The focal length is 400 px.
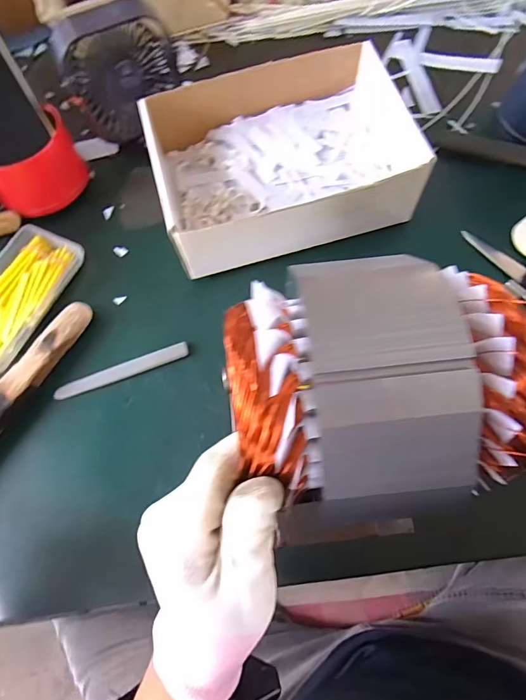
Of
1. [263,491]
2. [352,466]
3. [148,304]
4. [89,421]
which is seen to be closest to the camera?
[263,491]

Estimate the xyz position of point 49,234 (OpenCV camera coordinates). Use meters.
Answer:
(-0.229, -0.124, 0.435)

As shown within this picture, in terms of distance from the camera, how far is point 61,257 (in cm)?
42.5

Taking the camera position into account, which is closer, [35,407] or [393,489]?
[393,489]

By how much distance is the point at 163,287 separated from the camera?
1.417 feet

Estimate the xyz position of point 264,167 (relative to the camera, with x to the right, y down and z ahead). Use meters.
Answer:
(0.002, -0.188, 0.416)

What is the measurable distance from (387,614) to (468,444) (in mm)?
440

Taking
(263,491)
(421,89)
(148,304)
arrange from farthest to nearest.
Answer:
1. (421,89)
2. (148,304)
3. (263,491)

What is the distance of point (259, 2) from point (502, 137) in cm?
36.9

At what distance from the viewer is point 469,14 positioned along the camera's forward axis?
0.534 m

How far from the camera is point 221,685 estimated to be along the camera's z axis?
0.216m

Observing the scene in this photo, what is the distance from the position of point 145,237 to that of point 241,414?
32.7cm

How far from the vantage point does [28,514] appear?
355mm

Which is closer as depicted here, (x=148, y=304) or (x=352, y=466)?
(x=352, y=466)

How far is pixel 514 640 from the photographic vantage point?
441 mm

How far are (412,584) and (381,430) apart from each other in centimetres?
43.8

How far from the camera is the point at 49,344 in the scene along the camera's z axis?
1.274ft

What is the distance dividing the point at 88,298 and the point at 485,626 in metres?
0.571

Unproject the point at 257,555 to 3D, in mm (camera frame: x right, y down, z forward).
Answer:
(-3, 98, 192)

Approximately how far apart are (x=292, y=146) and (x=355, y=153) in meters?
0.067

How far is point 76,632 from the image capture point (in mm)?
466

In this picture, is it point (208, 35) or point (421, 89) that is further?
point (208, 35)

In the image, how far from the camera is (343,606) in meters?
0.507
